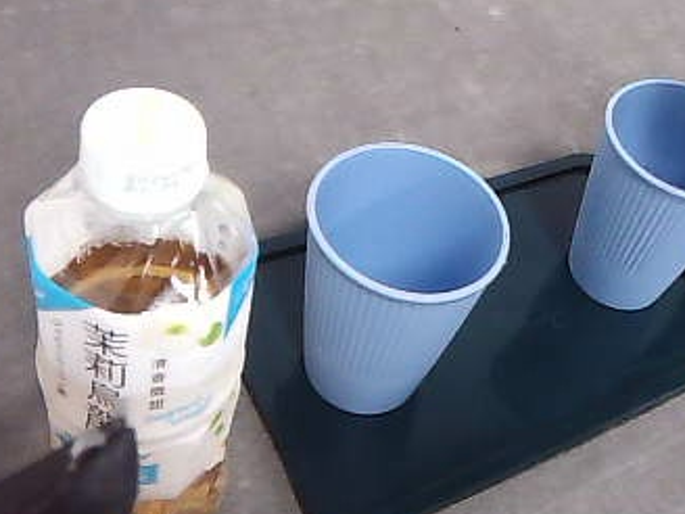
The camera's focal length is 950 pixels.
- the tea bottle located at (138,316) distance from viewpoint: 11 inches
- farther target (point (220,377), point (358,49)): Point (358,49)
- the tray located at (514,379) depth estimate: 19 inches
